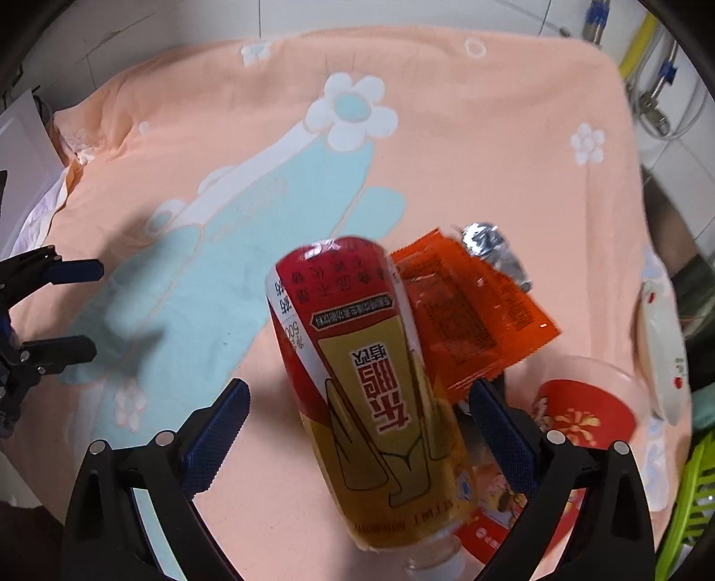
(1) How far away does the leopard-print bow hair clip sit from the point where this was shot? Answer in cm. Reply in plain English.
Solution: I can't see the leopard-print bow hair clip here.
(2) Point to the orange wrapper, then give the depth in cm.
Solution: x=469, y=322, 14.4 cm
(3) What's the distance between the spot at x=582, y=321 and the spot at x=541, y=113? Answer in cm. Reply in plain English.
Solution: Close to 20.4 cm.
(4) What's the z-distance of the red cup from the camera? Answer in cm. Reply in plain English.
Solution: The depth is 9.0 cm.
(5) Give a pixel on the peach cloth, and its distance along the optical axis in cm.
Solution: x=469, y=148, 22.4 cm
